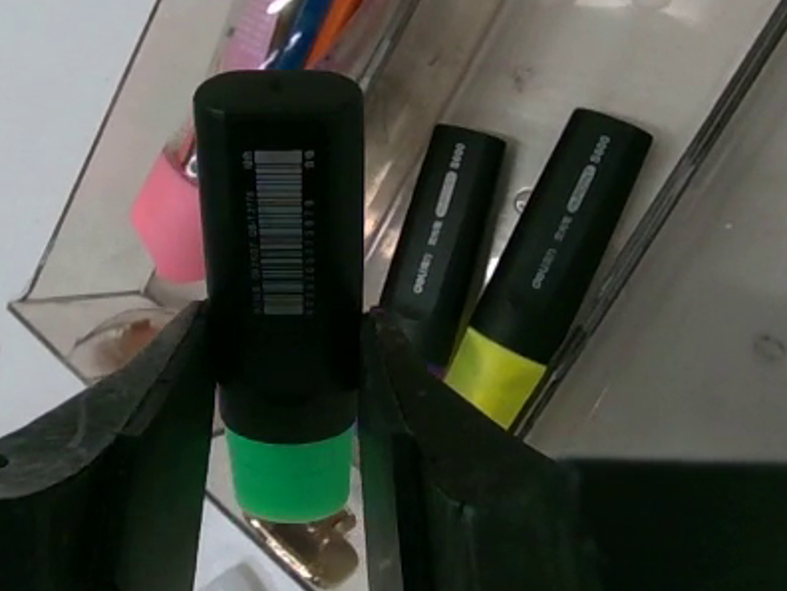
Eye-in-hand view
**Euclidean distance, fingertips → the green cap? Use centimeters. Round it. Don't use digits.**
three centimetres

